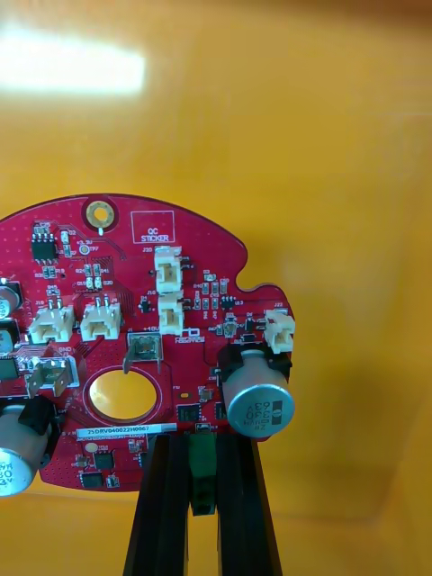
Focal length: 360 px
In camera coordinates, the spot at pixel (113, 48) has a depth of 13.3 centimeters.
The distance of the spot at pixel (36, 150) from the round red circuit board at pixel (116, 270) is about 9.0 centimeters.
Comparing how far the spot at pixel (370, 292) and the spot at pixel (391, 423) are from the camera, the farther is the spot at pixel (391, 423).
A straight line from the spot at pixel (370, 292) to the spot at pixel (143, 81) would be 13.6 centimeters long.
